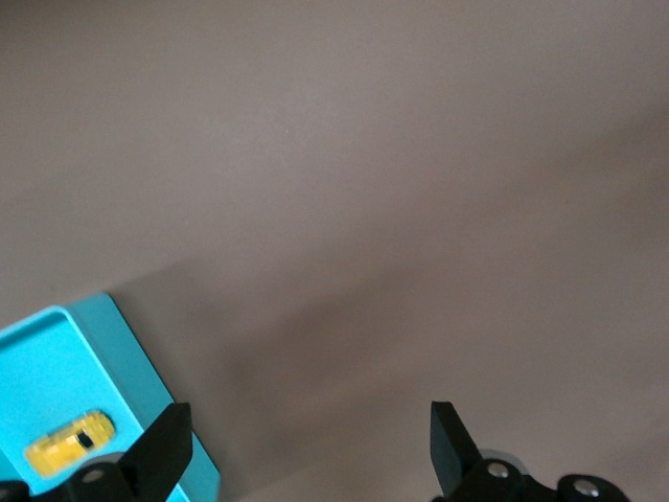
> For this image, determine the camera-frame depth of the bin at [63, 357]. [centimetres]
51.2
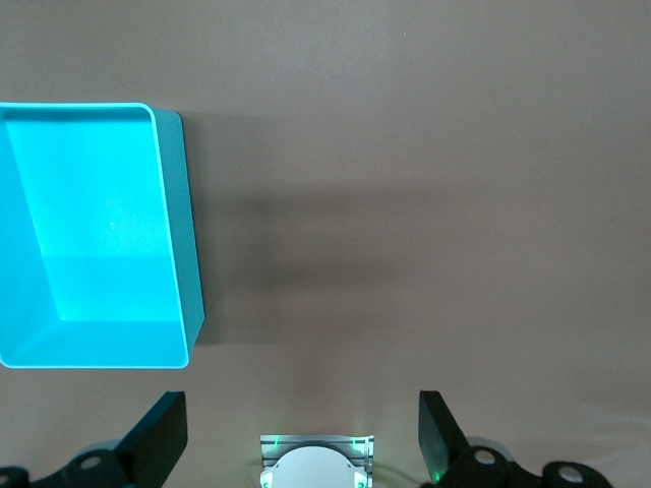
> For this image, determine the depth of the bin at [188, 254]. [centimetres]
51.6
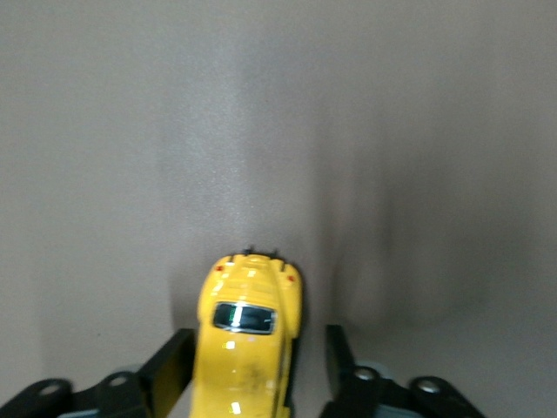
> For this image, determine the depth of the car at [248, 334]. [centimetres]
13.1
